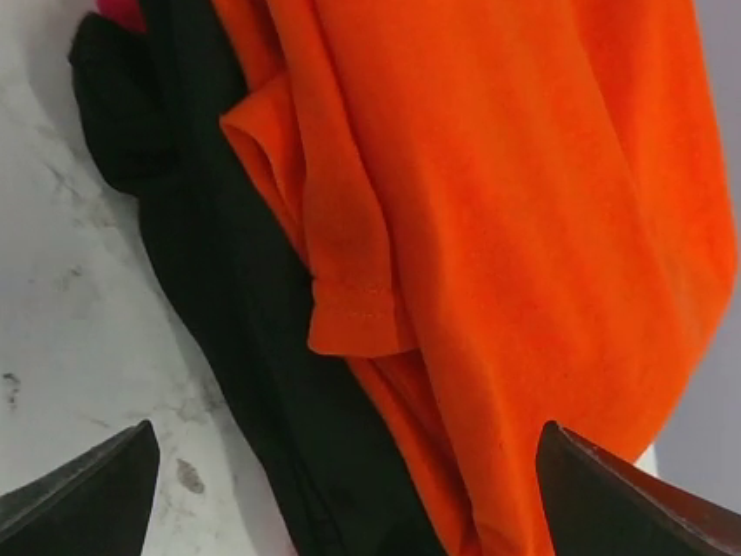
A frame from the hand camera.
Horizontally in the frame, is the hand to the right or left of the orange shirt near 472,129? Left.
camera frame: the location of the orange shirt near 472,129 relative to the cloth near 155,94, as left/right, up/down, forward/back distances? Right 0.074 metres, then down 0.007 metres, then forward 0.005 metres.
